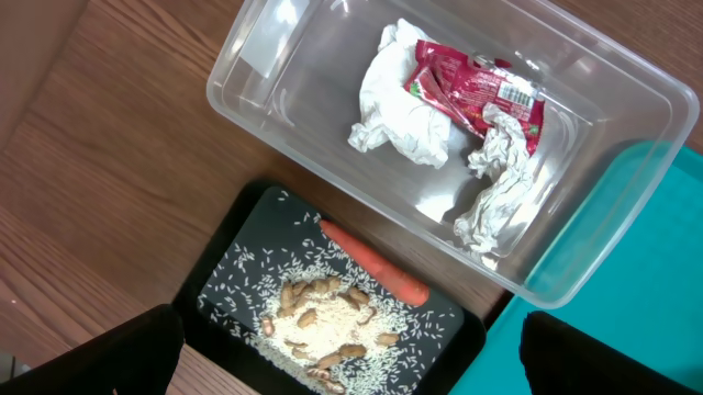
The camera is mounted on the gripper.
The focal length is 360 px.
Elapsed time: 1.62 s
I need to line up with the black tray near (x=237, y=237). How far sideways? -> Left 121 millimeters.
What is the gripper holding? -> The gripper is open and isn't holding anything.
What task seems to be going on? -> It looks like food scraps and trash are being cleared or sorted into containers.
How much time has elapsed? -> 1.62 s
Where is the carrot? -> The carrot is on the black tray, next to the rice and peanuts.
